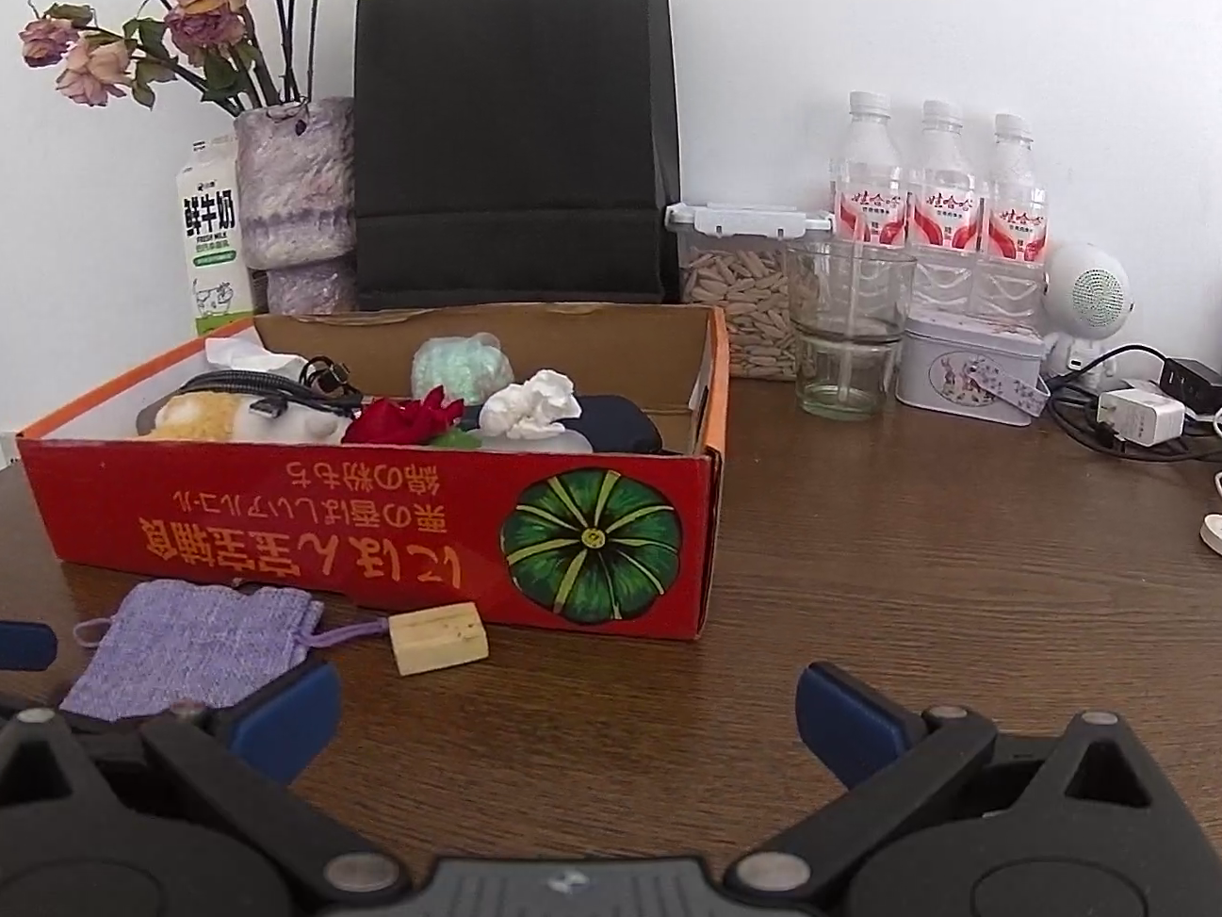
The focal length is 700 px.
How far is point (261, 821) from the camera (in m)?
0.06
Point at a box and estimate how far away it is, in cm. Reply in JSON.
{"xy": [509, 536], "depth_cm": 23.1}
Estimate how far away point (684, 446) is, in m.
0.39
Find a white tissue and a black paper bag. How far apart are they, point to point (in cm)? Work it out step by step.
White tissue: at (524, 413), depth ≈ 28.5 cm
Black paper bag: at (513, 103), depth ≈ 46.1 cm
Difference across the image ≈ 26.1 cm
Depth difference = 46.1 − 28.5 = 17.6 cm
Straight-line distance = √(difference across the image² + depth difference²) = √(26.1² + 17.6²) = 31.5 cm
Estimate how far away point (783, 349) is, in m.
0.49
